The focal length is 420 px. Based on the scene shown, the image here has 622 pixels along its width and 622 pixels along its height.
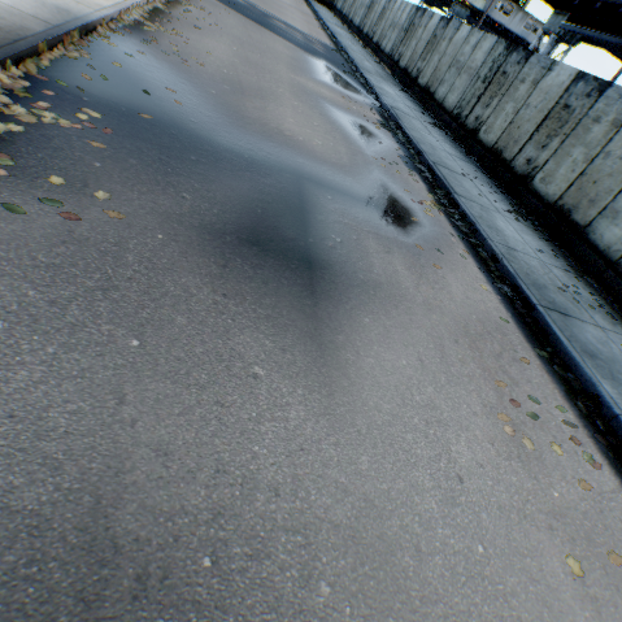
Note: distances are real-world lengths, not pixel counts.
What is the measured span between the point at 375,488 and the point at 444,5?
5262 cm

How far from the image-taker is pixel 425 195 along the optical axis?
8560 mm

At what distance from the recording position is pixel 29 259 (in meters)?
3.09

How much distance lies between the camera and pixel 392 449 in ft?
10.9

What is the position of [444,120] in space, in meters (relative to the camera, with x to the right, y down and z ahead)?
(5.30, -7.58, 15.55)

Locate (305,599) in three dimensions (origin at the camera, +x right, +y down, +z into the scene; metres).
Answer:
(-0.02, 1.50, 2.36)

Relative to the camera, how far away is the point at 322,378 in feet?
11.6

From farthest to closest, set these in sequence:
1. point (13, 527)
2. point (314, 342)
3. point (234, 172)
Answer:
point (234, 172) > point (314, 342) > point (13, 527)

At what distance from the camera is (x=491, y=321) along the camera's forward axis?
5655 mm

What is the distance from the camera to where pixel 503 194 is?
36.8 ft

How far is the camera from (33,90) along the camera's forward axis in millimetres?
4747

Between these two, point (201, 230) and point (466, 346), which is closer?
point (201, 230)

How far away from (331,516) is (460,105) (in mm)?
16110

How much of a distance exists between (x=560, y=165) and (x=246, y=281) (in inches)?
387

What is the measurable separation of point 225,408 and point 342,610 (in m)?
1.32

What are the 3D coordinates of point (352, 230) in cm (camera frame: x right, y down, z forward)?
(60, -117, 579)

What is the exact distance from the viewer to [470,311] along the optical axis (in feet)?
18.4

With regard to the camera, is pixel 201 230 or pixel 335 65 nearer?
pixel 201 230

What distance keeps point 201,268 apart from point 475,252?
538 centimetres

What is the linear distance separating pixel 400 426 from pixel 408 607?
124cm

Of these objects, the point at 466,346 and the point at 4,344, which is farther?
the point at 466,346

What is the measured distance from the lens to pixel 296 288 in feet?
13.9

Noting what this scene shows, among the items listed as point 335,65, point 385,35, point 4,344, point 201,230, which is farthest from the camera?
point 385,35
